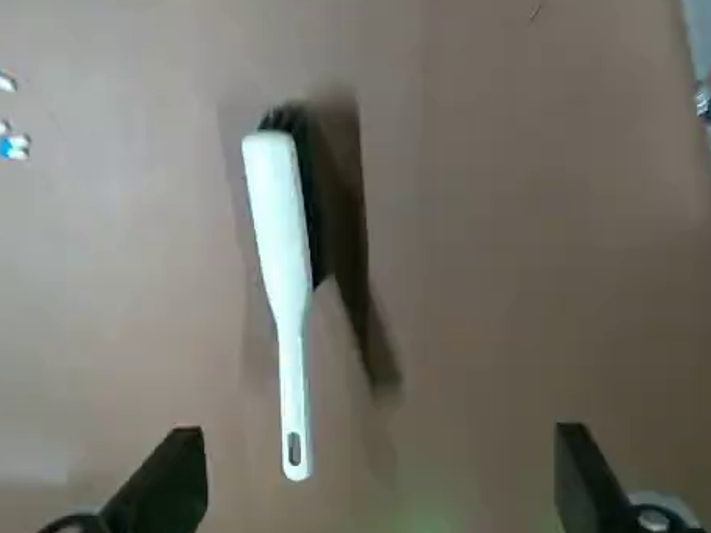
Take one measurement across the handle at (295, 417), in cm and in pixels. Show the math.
True span ≈ 11.3 cm
Endpoints: (292, 335), (298, 480)
Apparent span = √((298 - 292)² + (480 - 335)²) = 145 px
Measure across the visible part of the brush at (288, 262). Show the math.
True span ≈ 28.3 cm
Endpoints: (272, 111), (311, 472)
Apparent span = √((311 - 272)² + (472 - 111)²) = 363 px
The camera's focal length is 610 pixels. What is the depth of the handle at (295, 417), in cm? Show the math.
Depth = focal length · true span / apparent span = 610 · 11.3 / 145 = 47.5 cm
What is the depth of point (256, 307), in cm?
52.8
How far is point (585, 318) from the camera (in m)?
0.511
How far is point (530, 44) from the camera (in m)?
0.433
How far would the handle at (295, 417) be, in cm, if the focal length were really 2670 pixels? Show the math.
Depth = focal length · true span / apparent span = 2670 · 11.3 / 145 = 208.1 cm
